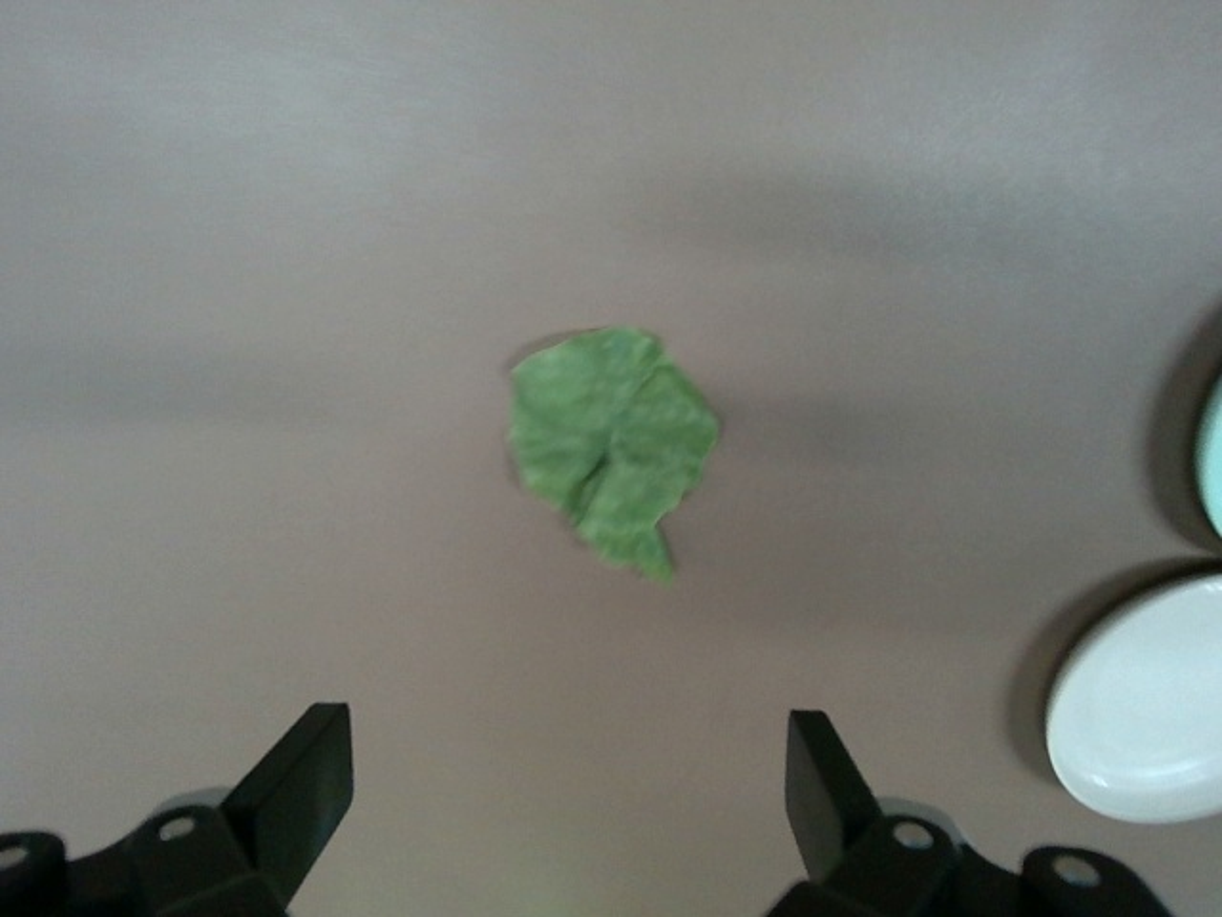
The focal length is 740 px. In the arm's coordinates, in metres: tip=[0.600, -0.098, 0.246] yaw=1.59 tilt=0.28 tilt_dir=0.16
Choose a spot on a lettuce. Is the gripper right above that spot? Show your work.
Lettuce: pixel (611, 446)
Spot straight below the gripper: (576, 414)
Error right in the picture ≈ 0.018 m
Error up in the picture ≈ -0.018 m
Picture right, in the arm's axes = (cos(yaw), sin(yaw)) = (cos(1.59), sin(1.59)) = (-0.019, 1.000)
Picture up, in the arm's axes = (-sin(yaw), cos(yaw)) = (-1.000, -0.019)
Move = error right × picture right + error up × picture up = 0.018 × (-0.019, 1.000) + (-0.018) × (-1.000, -0.019) = (0.018, 0.018) m
New position = tip + move = (0.600, -0.098) + (0.018, 0.018) = (0.618, -0.080) m
Length of the move = √(0.018² + 0.018²) = 0.025 m
Lined up (within 0.02 m)? 0.025 ≥ 0.02, so no
